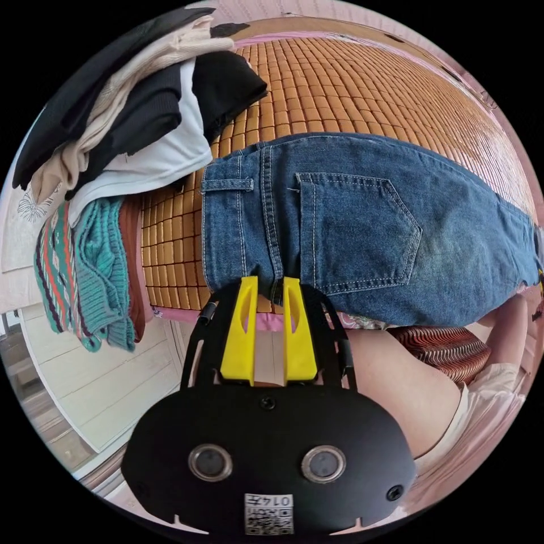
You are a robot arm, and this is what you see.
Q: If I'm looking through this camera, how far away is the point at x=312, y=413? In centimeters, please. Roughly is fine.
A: 4 centimeters.
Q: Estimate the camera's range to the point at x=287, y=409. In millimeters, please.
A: 44 millimeters.
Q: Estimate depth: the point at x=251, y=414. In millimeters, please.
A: 42 millimeters.
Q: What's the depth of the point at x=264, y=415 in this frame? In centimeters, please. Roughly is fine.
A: 4 centimeters.
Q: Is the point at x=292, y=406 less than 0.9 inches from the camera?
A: No.
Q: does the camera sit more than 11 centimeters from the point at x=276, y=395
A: No.
